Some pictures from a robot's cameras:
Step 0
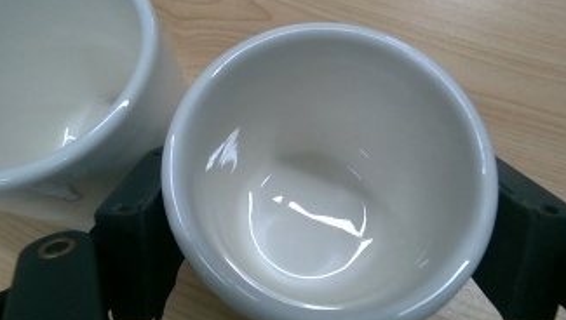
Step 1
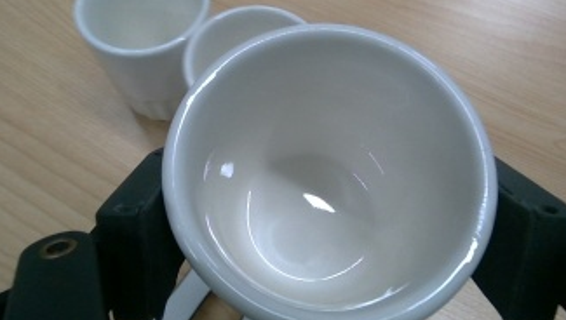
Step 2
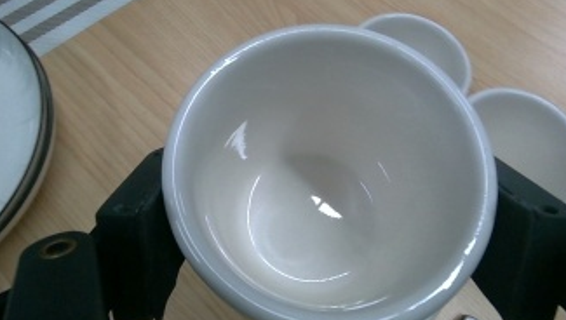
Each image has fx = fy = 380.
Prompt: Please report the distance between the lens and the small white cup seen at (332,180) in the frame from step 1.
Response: 3.8 inches.

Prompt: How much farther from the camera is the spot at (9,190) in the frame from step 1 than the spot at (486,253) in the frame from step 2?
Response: 5.0 inches.

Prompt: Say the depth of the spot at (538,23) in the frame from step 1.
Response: 10.6 inches.

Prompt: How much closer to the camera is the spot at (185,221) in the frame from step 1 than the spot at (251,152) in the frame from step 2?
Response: 1.0 inches.

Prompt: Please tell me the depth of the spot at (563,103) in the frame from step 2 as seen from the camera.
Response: 10.1 inches.

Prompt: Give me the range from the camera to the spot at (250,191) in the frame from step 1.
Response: 3.7 inches.

